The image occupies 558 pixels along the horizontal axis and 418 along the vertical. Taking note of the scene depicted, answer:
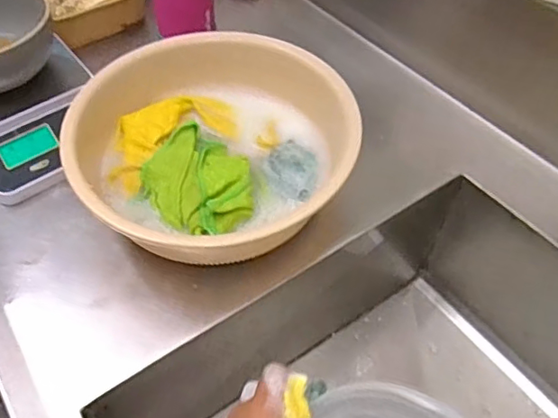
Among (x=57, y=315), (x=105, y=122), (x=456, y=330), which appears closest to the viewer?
(x=57, y=315)

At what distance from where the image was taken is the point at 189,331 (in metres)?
0.489

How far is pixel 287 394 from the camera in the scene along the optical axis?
41.9 cm

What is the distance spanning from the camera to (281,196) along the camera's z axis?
0.539m

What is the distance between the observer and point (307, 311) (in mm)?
625

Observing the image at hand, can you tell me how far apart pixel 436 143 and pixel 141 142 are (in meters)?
0.342

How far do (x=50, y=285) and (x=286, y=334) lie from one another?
10.17 inches

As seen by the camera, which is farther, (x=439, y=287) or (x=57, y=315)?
(x=439, y=287)

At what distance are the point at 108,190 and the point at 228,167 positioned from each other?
11.9 centimetres

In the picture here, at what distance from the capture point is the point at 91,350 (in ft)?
1.547

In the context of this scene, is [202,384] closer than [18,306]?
No

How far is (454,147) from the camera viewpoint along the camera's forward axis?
66.0cm

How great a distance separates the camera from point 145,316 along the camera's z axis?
493 mm

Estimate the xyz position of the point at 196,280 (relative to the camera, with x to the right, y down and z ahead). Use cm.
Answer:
(-7.8, 6.7, 52.5)

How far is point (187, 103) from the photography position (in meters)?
0.594

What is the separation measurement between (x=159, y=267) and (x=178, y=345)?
0.082 meters

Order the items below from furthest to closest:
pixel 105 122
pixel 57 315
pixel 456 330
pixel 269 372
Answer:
pixel 456 330 > pixel 105 122 > pixel 57 315 > pixel 269 372

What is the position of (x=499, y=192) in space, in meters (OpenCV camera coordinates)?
(0.230, -0.018, 0.620)

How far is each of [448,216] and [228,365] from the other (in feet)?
0.983

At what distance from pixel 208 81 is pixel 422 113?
0.273 metres

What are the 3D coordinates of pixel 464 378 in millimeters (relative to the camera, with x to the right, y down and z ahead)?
(210, 194, 683)

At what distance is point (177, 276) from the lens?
524 millimetres

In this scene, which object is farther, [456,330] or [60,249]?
[456,330]
